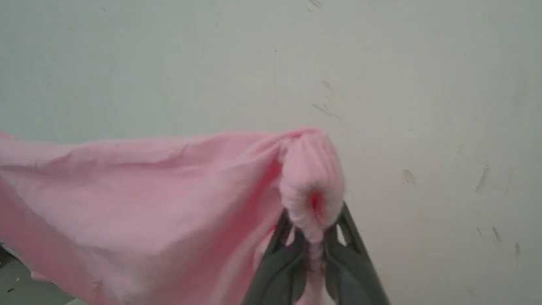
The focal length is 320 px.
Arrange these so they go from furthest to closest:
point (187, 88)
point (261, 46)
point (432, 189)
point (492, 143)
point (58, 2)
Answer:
point (58, 2), point (187, 88), point (261, 46), point (432, 189), point (492, 143)

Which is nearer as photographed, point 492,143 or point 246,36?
point 492,143

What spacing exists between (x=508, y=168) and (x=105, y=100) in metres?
0.531

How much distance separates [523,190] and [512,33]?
120mm

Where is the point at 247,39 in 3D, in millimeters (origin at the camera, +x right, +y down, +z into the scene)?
(-23, -111, 327)

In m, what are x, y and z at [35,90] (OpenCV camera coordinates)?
(-0.431, -0.113, 0.653)

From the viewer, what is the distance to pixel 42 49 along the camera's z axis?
1.878ft

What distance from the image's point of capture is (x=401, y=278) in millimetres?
334

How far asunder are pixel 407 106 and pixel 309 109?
0.096 metres

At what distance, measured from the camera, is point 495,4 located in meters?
0.197

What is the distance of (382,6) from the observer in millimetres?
241

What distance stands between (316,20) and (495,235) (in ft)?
0.796

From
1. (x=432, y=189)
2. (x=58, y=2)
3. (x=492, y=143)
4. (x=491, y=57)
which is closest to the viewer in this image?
(x=491, y=57)

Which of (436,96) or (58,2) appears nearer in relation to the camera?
(436,96)

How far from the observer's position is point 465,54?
219mm

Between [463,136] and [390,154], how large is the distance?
0.208ft

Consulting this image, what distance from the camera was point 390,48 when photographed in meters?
0.249

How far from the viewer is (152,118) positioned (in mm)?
475

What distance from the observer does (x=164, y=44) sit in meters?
0.401

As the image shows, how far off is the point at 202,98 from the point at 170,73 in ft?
0.176

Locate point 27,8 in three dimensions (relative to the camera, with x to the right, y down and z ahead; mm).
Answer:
(-378, -224, 551)

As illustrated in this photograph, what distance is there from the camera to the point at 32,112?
0.703 metres

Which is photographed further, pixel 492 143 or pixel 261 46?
pixel 261 46
